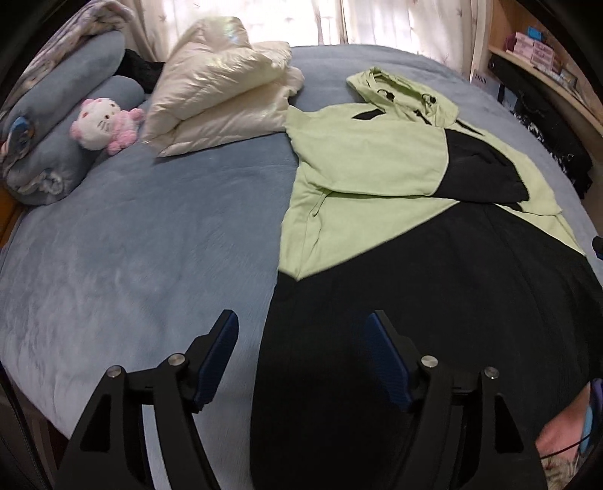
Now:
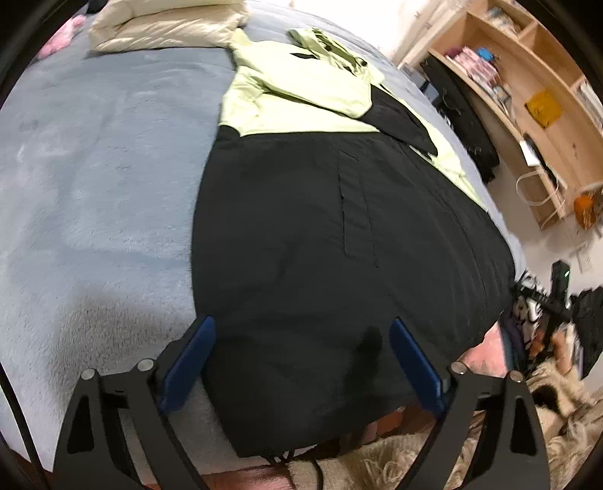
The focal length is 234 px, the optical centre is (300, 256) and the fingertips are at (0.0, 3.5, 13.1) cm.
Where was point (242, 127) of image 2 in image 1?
[298, 269]
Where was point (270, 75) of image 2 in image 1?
[329, 172]
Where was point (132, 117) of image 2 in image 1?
[205, 256]
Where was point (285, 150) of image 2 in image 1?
[341, 287]
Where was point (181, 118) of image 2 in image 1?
[245, 255]
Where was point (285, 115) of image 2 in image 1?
[349, 228]
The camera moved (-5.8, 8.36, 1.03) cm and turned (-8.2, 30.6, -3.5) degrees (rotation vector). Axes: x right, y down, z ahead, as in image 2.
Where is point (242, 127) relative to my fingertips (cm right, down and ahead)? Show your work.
Same point in image 1: (298, 269)
Lens distortion: too large to triangulate
Depth ~ 16.2 cm
Right of the camera ~ -4.7 cm
Down from the camera ~ -10.2 cm
From the fingertips = (right, down, depth) - fingertips = (-4.7, -10.2, 16.2) - (0.0, 3.5, 13.1) = (-4.7, -13.7, 3.1) cm
Is that point where the fingertips would close? no
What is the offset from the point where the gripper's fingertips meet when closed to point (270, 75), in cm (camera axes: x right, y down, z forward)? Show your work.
Same point in image 1: (329, 172)
Lens distortion: too large to triangulate
Depth ~ 21.5 cm
Right of the camera ~ -3.6 cm
Down from the camera ~ -21.4 cm
From the fingertips = (right, down, depth) - fingertips = (-3.6, -21.4, 21.5) - (0.0, 3.5, 13.1) = (-3.6, -24.9, 8.4) cm
Is that point where the fingertips would close? no
